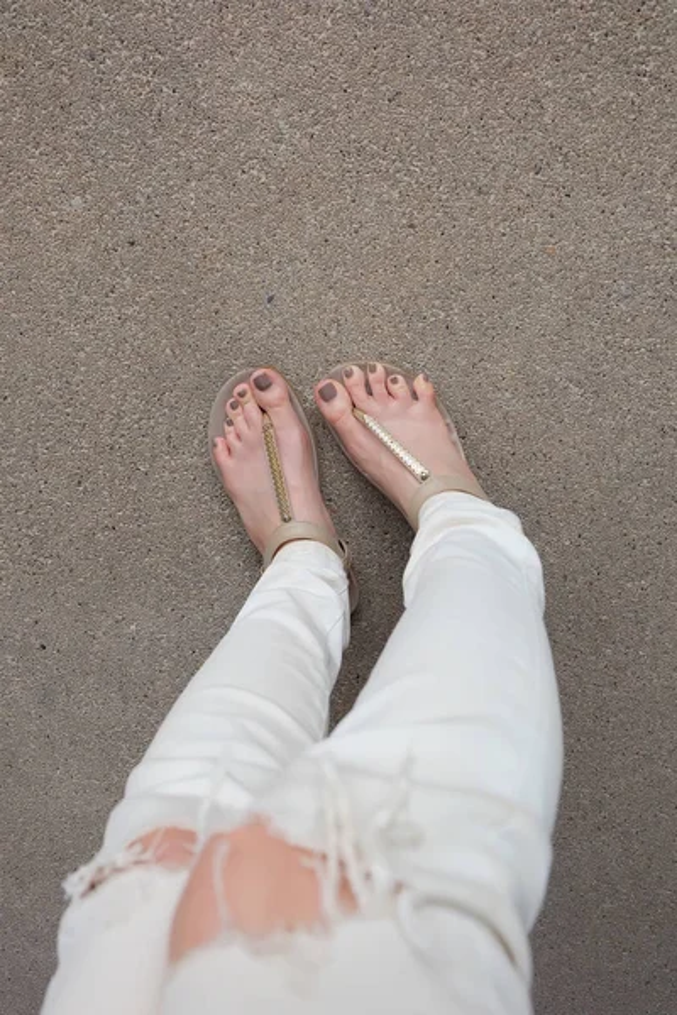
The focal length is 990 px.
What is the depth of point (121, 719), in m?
0.91
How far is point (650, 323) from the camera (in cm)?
80.0
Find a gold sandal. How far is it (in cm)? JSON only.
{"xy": [280, 482], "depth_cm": 85.0}
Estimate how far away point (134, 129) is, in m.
0.79
